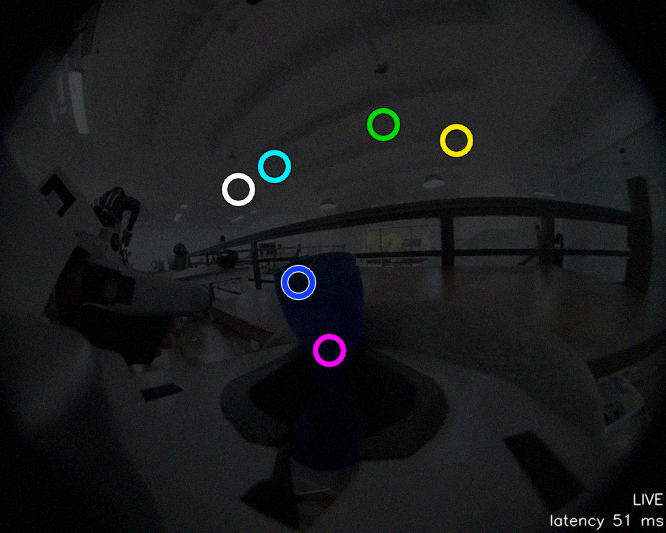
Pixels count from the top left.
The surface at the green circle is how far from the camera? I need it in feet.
around 9.5ft
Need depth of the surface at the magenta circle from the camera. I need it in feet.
around 0.3ft
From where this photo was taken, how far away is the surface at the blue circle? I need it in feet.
around 0.3ft
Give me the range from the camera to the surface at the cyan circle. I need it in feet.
around 14.5ft
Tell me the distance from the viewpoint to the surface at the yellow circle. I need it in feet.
around 9.1ft
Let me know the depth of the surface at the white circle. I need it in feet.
around 12.6ft
